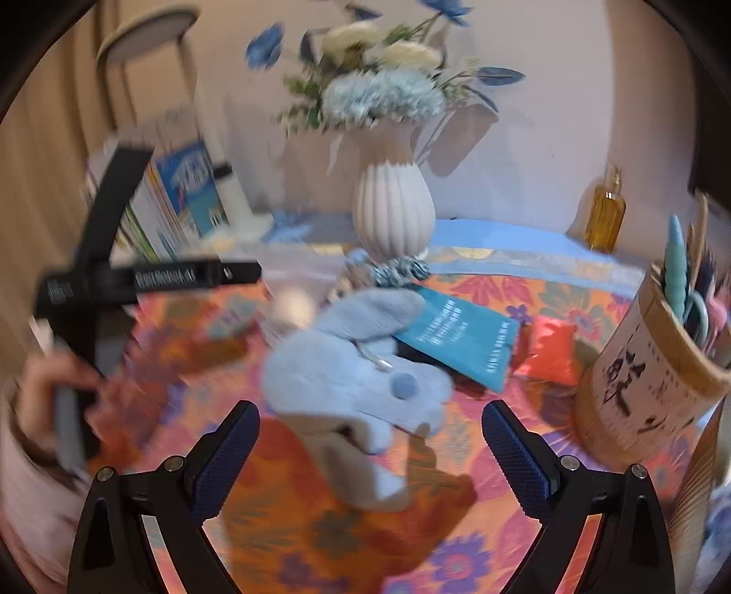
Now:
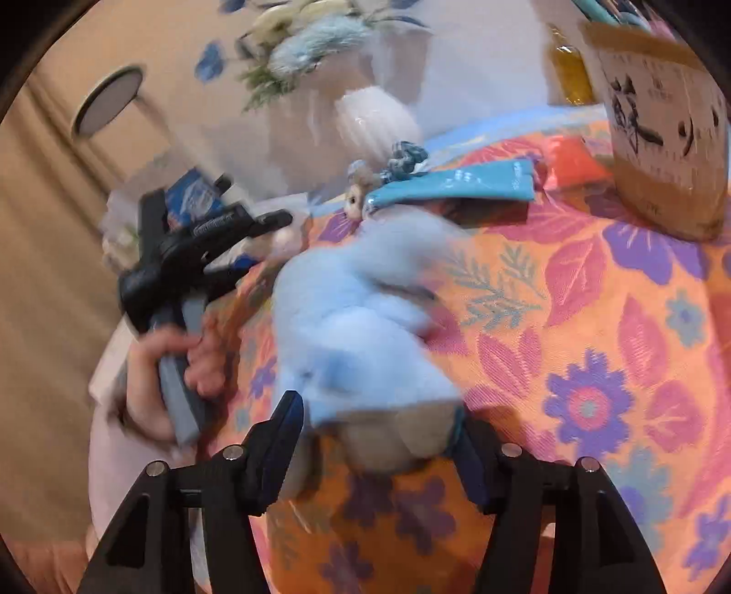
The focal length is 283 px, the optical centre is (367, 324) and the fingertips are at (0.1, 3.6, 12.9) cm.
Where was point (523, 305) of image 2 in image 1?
[445, 481]
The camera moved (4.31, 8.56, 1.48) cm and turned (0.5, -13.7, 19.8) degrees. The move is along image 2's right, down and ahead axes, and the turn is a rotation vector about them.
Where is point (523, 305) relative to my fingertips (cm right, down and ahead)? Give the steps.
In image 1: (445, 481)
Lens distortion: too large to triangulate
Estimated depth ~ 12.7 cm
Right of the camera ~ 7.9 cm
Down from the camera ~ -1.0 cm
Offset = (right, down, depth) - fingertips = (7.9, -1.0, 12.7) - (0.1, 3.6, 12.9) = (7.8, -4.6, -0.2) cm
If I closed now, would that point be between the fingertips? no
